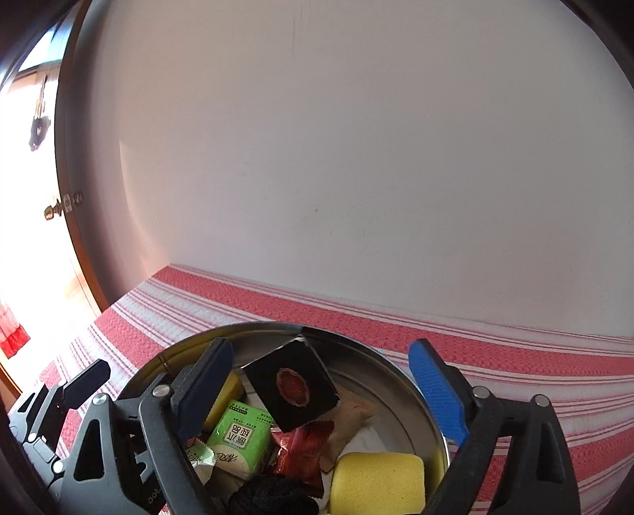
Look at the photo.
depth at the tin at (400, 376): 0.158 m
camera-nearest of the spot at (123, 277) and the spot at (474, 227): The spot at (474, 227)
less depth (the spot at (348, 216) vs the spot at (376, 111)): The spot at (376, 111)
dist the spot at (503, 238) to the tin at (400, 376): 0.216 m
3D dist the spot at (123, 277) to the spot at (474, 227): 0.837 m
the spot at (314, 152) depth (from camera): 0.260 m
